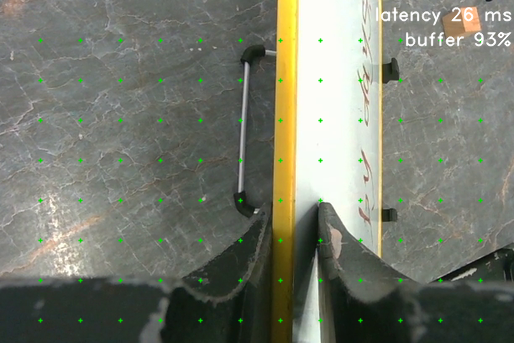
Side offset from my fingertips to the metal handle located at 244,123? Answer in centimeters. left 4.9
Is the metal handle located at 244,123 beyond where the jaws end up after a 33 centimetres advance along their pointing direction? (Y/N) N
